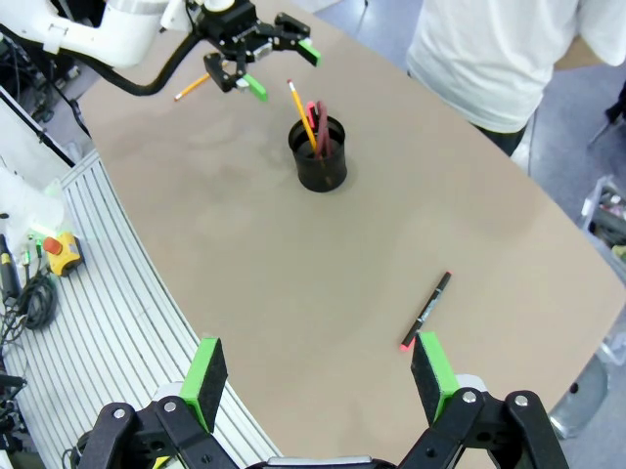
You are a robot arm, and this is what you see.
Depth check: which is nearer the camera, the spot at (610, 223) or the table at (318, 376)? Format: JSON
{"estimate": "table at (318, 376)"}
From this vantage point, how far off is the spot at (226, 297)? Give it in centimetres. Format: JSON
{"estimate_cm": 53.2}
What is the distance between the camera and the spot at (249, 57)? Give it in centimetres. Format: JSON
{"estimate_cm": 43.5}
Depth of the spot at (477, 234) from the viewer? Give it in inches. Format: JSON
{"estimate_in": 20.5}
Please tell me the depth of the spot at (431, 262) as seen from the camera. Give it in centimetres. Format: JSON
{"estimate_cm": 51.6}
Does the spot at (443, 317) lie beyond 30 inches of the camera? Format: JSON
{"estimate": false}
